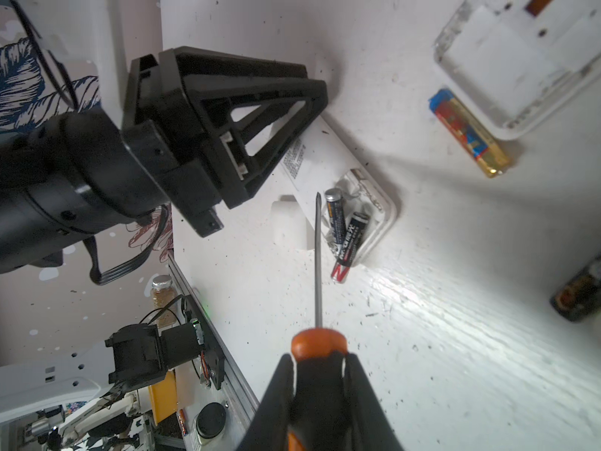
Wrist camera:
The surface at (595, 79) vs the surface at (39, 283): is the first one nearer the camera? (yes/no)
Yes.
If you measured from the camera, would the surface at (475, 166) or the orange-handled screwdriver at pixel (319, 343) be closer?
The orange-handled screwdriver at pixel (319, 343).
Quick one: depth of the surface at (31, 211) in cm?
Roughly 13.2 cm.
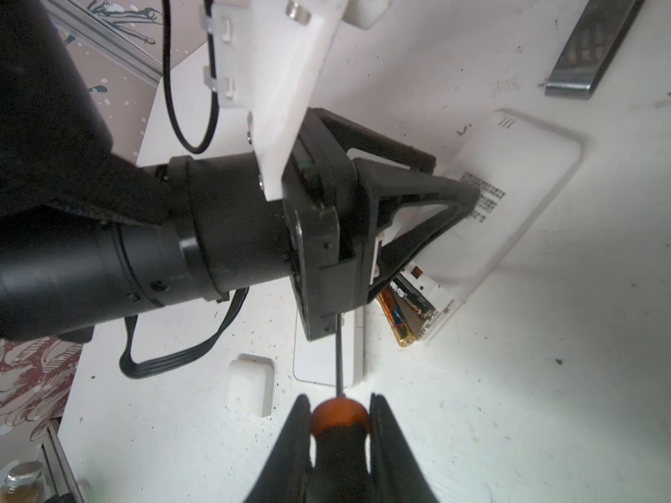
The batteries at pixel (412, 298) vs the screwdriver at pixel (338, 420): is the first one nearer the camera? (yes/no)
No.
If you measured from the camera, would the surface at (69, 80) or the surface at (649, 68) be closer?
The surface at (69, 80).
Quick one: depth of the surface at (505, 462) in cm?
Roughly 13.6 cm.
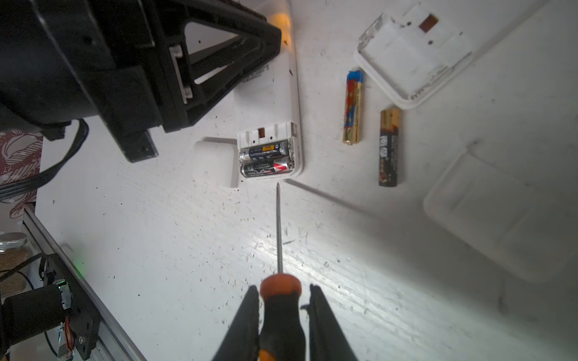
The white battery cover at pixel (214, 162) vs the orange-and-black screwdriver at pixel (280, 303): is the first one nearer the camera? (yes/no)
No.
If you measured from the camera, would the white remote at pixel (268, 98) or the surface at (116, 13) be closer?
The surface at (116, 13).
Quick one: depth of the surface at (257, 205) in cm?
Roughly 17.7 cm.
